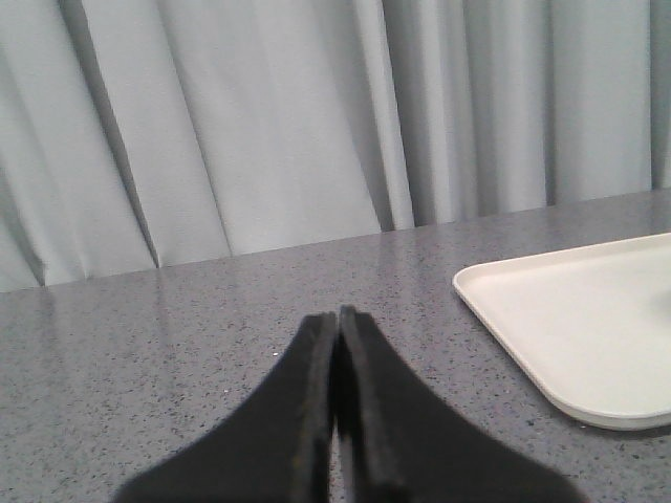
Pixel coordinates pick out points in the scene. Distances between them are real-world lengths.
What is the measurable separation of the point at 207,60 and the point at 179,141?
10.0cm

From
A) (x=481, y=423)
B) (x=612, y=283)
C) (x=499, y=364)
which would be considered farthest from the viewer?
(x=612, y=283)

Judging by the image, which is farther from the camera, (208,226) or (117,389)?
(208,226)

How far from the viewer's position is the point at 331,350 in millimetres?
98

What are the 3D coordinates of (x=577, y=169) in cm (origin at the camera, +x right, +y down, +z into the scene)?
(31.1, -7.6, 66.9)

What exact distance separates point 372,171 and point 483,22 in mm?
221

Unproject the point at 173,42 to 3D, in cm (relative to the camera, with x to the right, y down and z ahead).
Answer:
(-18.3, -20.9, 58.4)

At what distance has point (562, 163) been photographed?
681mm

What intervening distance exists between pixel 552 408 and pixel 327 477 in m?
0.227

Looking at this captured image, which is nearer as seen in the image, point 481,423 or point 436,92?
point 481,423

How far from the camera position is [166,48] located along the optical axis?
0.568 m

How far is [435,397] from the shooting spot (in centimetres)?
7.5

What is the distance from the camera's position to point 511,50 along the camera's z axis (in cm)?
60.9

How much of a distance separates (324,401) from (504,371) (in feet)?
0.841

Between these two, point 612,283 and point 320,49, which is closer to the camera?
point 612,283

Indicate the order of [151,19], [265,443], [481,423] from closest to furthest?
1. [265,443]
2. [481,423]
3. [151,19]

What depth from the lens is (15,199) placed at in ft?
1.986

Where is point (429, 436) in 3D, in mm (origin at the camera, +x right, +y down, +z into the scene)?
(12, 26, 64)

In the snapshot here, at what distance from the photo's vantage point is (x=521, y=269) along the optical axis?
0.443 meters

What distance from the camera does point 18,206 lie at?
0.607 m

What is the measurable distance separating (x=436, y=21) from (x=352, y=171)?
196mm

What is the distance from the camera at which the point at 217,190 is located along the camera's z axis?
0.625 meters

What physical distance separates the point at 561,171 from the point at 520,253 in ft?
0.782
